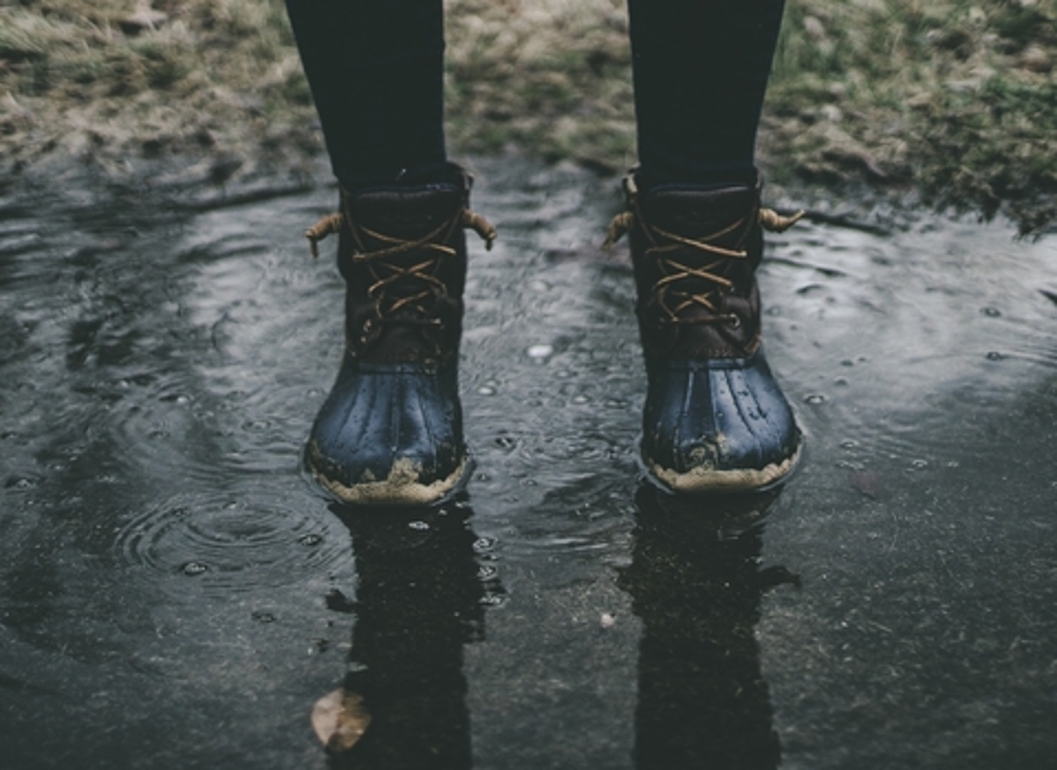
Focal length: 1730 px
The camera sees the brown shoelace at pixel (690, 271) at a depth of 117.8 cm.
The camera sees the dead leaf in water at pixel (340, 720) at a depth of 97.6 cm.
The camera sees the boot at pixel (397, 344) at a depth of 118.6 cm.
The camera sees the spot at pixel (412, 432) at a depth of 115.9 cm.
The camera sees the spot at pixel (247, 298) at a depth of 145.3 cm.
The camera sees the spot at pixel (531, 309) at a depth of 143.2 cm.
